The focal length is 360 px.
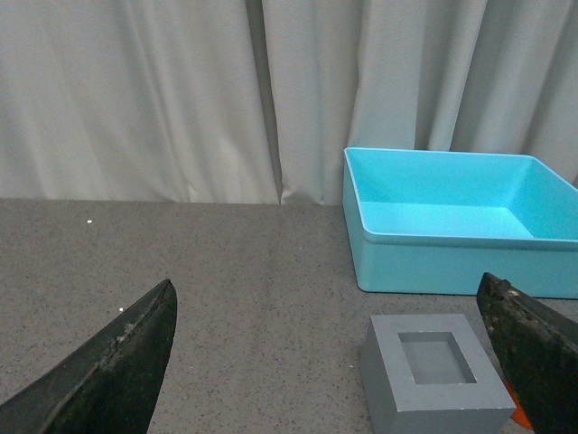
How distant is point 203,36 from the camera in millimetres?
496

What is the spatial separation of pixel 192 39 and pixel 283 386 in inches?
18.10

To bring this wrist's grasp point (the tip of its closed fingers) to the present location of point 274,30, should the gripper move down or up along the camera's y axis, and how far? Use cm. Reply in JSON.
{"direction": "up", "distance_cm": 27.2}

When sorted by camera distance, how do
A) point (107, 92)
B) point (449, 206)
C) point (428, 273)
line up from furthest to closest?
point (449, 206)
point (107, 92)
point (428, 273)

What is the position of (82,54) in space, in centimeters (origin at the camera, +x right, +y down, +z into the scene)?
(-28.7, -23.4, 49.8)

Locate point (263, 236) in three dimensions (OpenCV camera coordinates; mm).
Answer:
(-39, 22, 565)

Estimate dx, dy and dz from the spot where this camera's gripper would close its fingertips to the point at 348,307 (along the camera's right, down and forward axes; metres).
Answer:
(0.064, 0.087, 0.344)

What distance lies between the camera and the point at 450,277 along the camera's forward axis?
441 millimetres

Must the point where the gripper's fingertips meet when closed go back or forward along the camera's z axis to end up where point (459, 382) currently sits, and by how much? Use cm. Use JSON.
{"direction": "forward", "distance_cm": 19.0}

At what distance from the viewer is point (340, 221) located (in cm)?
60.5

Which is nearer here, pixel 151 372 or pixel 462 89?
pixel 151 372

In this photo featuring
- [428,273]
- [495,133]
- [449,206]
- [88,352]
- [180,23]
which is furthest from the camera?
[449,206]

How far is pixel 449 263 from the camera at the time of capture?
42.6 centimetres

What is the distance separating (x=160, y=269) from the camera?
1.621ft

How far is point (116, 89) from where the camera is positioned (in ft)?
1.737

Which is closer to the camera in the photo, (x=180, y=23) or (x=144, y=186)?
(x=180, y=23)

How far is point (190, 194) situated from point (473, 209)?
19.93 inches

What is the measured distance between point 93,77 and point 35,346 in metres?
0.367

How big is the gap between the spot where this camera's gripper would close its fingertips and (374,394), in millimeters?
265

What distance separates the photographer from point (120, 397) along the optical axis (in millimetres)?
71

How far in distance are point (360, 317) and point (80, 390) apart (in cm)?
40.1

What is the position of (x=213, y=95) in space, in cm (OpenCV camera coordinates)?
(-11.3, -19.2, 54.3)

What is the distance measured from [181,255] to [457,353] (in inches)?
14.68

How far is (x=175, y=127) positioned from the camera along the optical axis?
22.25 inches

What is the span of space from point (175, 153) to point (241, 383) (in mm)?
386

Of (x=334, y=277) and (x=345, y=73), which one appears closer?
(x=334, y=277)

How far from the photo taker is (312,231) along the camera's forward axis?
57.9 centimetres
